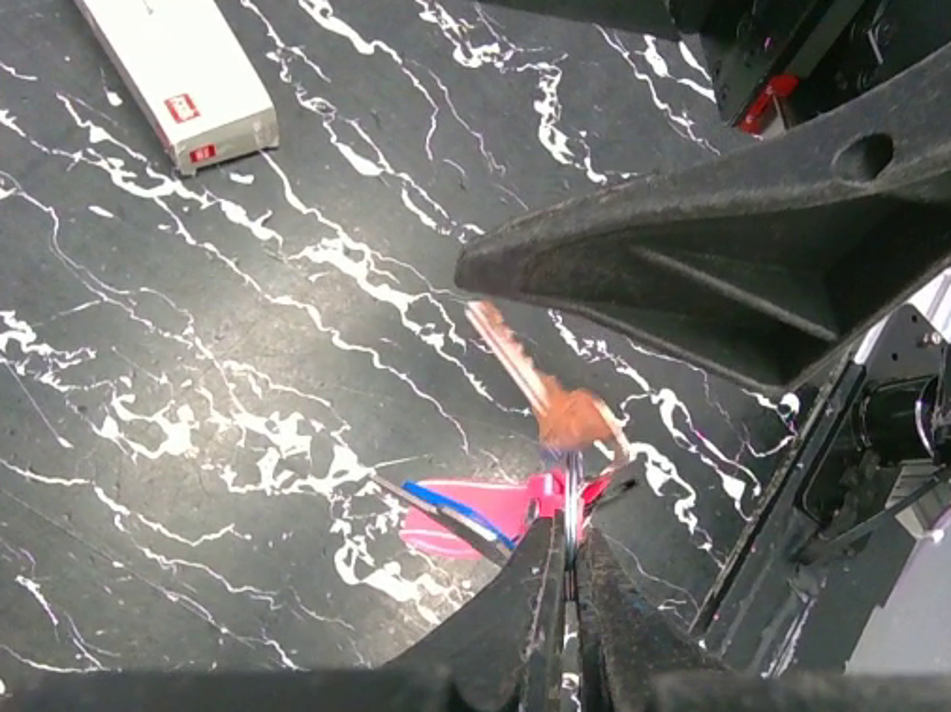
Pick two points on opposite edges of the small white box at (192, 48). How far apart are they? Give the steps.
True size ≈ 5.6 cm
Edges: (130, 86), (229, 27)
Size in the image = √((229 − 130)² + (86 − 27)²) = 115 px
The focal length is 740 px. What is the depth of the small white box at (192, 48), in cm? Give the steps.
Depth = focal length × true size ÷ size in the image = 740 × 5.6 ÷ 115 = 36.0 cm
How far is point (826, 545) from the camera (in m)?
0.520
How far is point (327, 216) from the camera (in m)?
0.409
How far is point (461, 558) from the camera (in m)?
0.424
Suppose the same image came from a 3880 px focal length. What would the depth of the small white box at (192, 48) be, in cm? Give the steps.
Depth = focal length × true size ÷ size in the image = 3880 × 5.6 ÷ 115 = 188.9 cm
